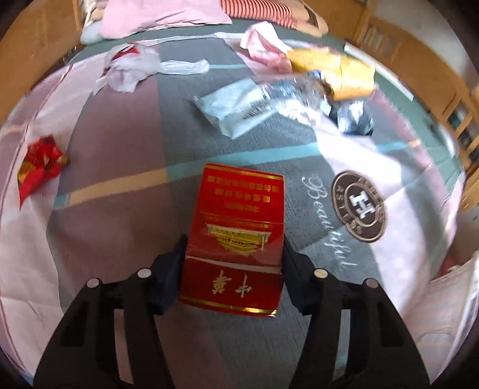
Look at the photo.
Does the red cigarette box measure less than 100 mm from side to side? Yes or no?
yes
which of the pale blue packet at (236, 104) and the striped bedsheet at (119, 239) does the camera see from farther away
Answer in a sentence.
That's the pale blue packet.
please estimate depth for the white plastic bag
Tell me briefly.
About 156 mm.
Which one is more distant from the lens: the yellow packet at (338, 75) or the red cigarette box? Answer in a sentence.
The yellow packet lies farther out.
